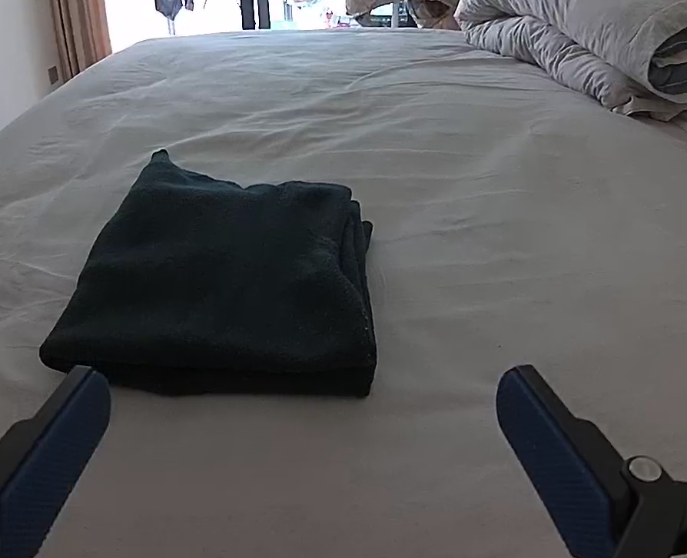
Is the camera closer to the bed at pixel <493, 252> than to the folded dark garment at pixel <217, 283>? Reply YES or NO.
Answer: NO
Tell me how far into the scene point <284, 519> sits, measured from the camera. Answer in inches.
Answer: 10.2 in
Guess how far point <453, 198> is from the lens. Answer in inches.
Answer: 22.4 in
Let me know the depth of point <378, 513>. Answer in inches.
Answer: 10.5 in
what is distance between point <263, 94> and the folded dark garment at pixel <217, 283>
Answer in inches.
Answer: 23.9 in
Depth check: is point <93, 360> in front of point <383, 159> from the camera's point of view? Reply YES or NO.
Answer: YES
